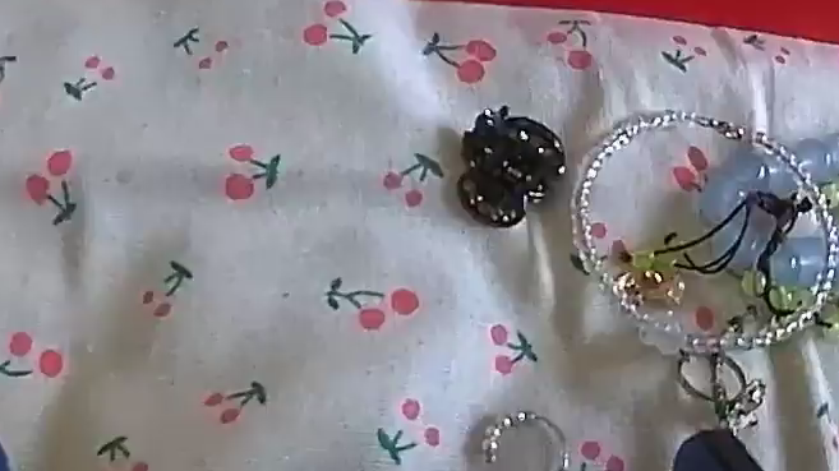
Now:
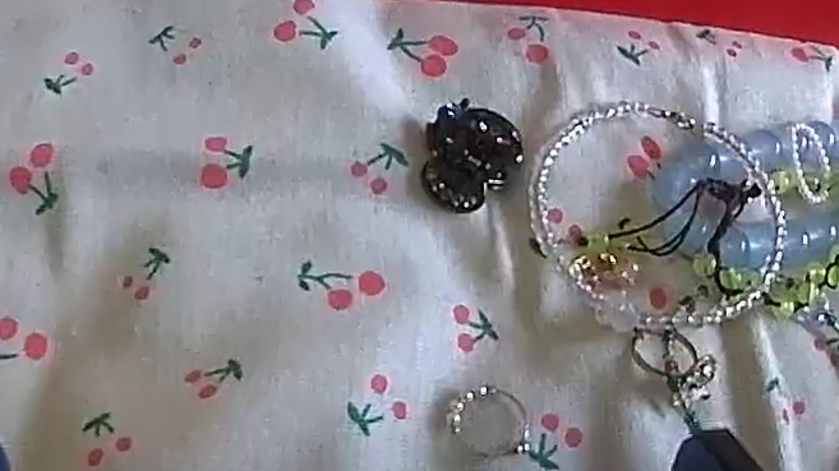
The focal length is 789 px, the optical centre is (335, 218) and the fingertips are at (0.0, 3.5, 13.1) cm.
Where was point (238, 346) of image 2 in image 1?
[260, 367]
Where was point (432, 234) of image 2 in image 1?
[468, 249]
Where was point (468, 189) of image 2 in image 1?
[507, 202]
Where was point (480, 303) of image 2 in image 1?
[519, 322]
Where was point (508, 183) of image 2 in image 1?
[549, 195]
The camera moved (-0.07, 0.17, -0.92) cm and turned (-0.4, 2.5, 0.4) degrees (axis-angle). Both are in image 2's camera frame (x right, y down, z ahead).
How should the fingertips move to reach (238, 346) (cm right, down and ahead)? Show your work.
Same point in image 1: (260, 367)
Lens distortion: small
With the camera's turn undone = (260, 367) rotated by (0.4, -2.5, -0.4) degrees = (226, 363)
Shift in y = 363 - 346 = 17 px
Pixels from centre = 363 - 218 = 145 px
Depth = (focal length * move down - pixels from centre * move ahead) / shift = (789 * 0.17 - 145 * (-0.92)) / 17 = (134.13 - (-133.4)) / 17 = 267.53 / 17 = 15.7 cm
Right of the camera = (x - centre x) * depth / focal length = (238 - 335) * 15.7 / 789 = -1.9 cm
Down from the camera = (y - centre y) * depth / focal length = (346 - 218) * 15.7 / 789 = 2.5 cm
Offset = (right, down, depth) - fingertips = (-1.9, 2.5, 15.7) - (0.0, 3.5, 13.1) = (-1.9, -1.0, 2.6) cm
Would closing now pinch that exact spot? no
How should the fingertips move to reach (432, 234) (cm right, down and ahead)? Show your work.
Same point in image 1: (468, 249)
Lens distortion: small
With the camera's turn undone = (468, 249) rotated by (0.4, -2.5, -0.4) degrees = (433, 243)
Shift in y = 243 - 234 = 9 px, too small to triangulate
Depth ~ 17.7 cm
Right of the camera = (x - centre x) * depth / focal length = (432 - 335) * 17.7 / 789 = 2.2 cm
Down from the camera = (y - centre y) * depth / focal length = (234 - 218) * 17.7 / 789 = 0.4 cm
Offset = (right, down, depth) - fingertips = (2.2, 0.4, 17.7) - (0.0, 3.5, 13.1) = (2.2, -3.1, 4.6) cm
Would closing now pinch that exact spot? no
